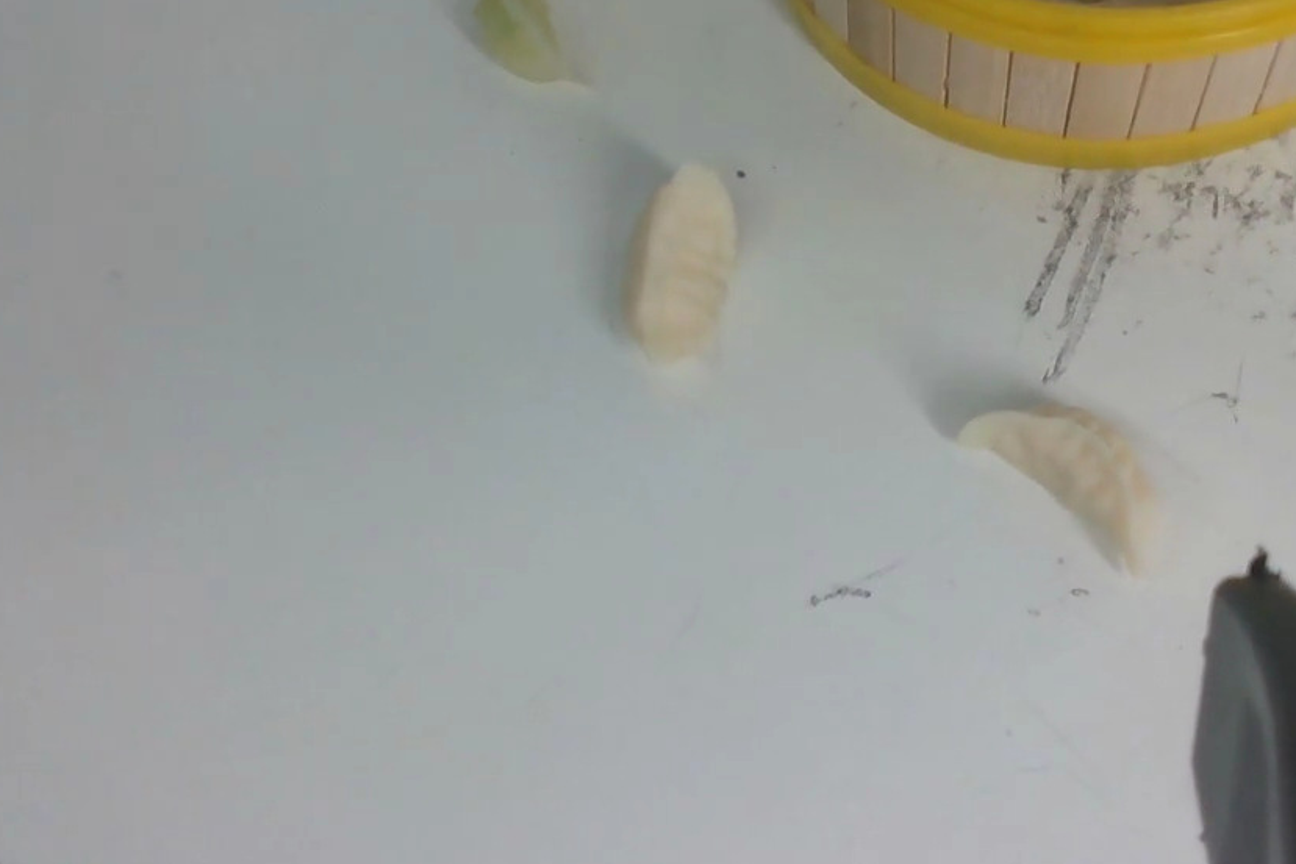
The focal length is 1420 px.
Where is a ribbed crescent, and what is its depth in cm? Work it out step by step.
Position in the image: (1073, 477)
Opposite edges: (1005, 408), (1158, 528)
Apparent size = √((1158 − 1005)² + (528 − 408)²) = 194 px
True size ≈ 5.2 cm
Distance from the camera = focal length × true size / apparent size = 1420 × 5.2 / 194 = 38.1 cm
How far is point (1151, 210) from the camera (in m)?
0.427
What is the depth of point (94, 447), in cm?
43.0
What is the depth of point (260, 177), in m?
0.468
